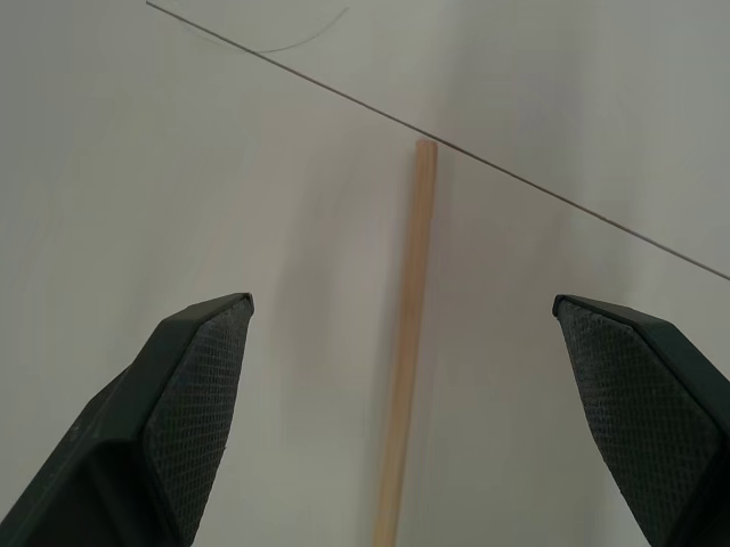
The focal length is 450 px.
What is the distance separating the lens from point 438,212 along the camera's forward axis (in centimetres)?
15.7

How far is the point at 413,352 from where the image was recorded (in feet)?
0.479

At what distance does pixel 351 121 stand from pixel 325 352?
8.1 cm

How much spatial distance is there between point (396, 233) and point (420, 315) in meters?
0.029

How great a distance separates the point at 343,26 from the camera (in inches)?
6.46

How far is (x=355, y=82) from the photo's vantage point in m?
0.161

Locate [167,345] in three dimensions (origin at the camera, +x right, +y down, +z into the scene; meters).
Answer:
(-0.031, 0.011, 0.069)

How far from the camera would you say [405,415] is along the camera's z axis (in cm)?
14.2

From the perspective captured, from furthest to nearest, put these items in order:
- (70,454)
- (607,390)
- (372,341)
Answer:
(372,341), (607,390), (70,454)

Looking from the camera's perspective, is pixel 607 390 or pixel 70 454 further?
pixel 607 390

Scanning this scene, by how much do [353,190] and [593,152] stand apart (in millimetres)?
94

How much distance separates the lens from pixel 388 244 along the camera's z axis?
151 mm

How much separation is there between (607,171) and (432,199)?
0.228ft

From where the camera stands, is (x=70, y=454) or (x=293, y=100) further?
(x=293, y=100)

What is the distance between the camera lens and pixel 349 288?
0.147 m

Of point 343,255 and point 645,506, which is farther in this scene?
point 343,255

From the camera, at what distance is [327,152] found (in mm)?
155

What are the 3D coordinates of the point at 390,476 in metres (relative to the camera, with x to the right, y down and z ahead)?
(0.008, 0.062, 0.137)

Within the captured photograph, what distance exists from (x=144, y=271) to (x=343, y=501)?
0.093m

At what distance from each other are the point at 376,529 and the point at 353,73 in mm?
152

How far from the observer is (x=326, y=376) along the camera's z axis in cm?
14.1

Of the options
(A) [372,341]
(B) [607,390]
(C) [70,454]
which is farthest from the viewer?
(A) [372,341]

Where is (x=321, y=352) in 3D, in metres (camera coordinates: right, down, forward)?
(-0.014, 0.025, 0.142)
